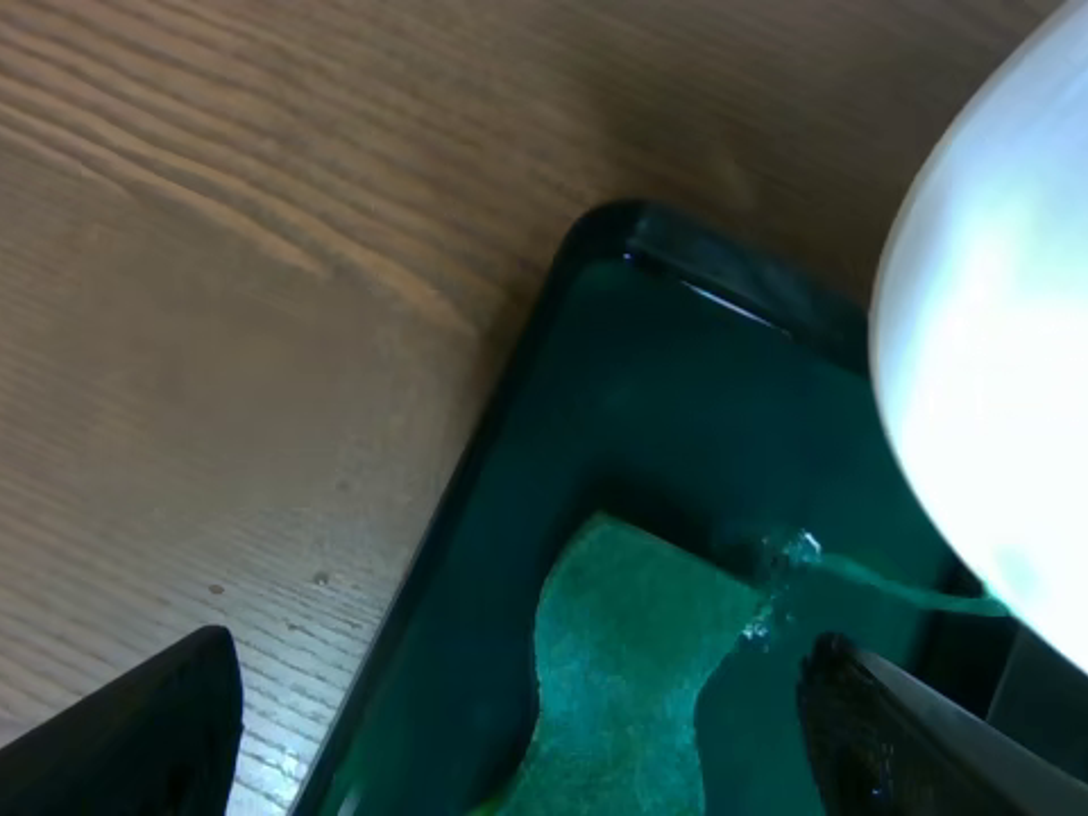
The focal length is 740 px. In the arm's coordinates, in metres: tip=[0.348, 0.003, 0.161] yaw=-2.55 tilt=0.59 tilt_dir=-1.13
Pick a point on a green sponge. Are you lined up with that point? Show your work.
Green sponge: at (644, 613)
Where the gripper would land: (472, 564)
Offset right in the picture ≈ 0.049 m
Offset up in the picture ≈ -0.010 m
Picture right, in the arm's axes = (cos(yaw), sin(yaw)) = (cos(-2.55), sin(-2.55)) = (-0.830, -0.558)
Picture up, in the arm's axes = (-sin(yaw), cos(yaw)) = (0.558, -0.830)
Move = offset right × picture right + offset up × picture up = 0.049 × (-0.830, -0.558) + (-0.010) × (0.558, -0.830) = (-0.046, -0.019) m
Target = tip + move = (0.348, 0.003) + (-0.046, -0.019) = (0.302, -0.016) m
Length of the move = √((-0.046)² + (-0.019)²) = 0.050 m
Lined up (within 0.02 m)? 0.050 ≥ 0.02, so no
